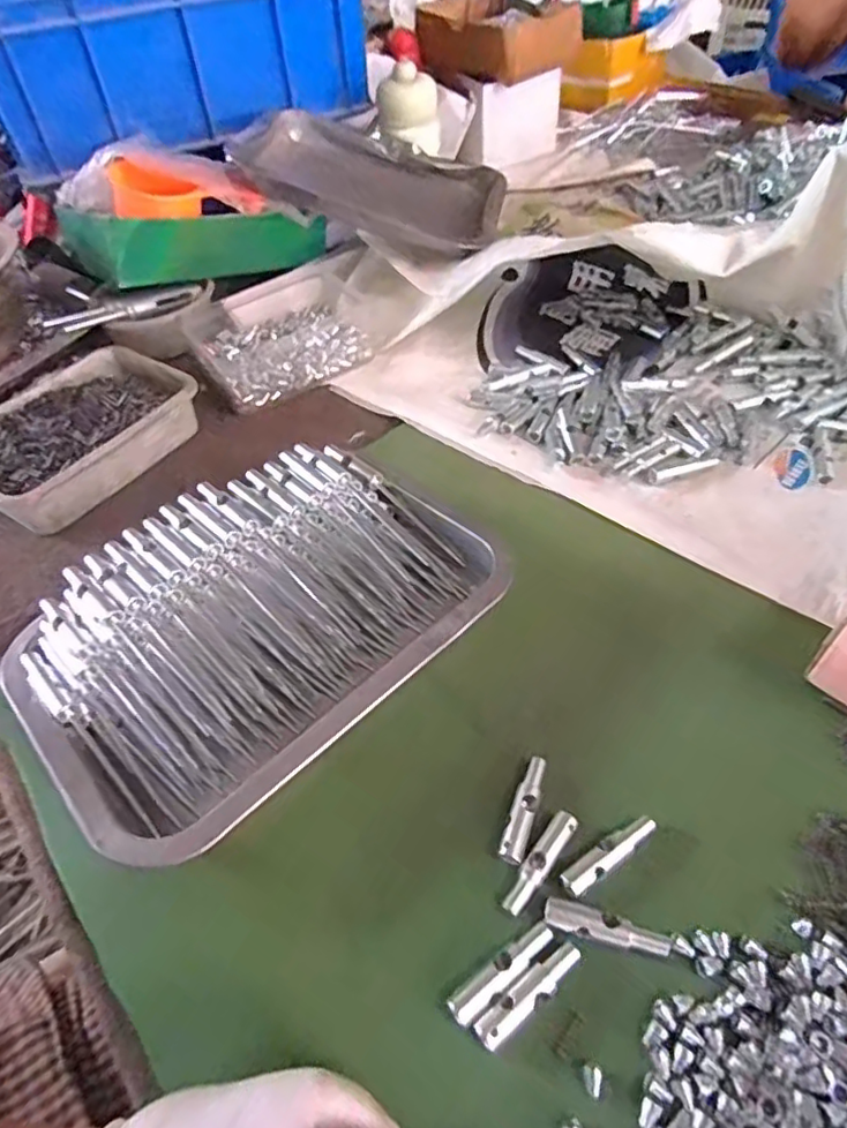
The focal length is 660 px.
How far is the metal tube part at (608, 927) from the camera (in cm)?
27.8
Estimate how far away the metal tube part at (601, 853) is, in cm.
30.0
